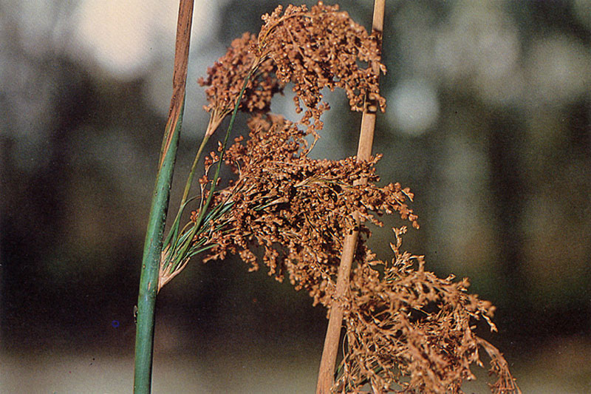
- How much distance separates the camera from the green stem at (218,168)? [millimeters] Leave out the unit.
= 237
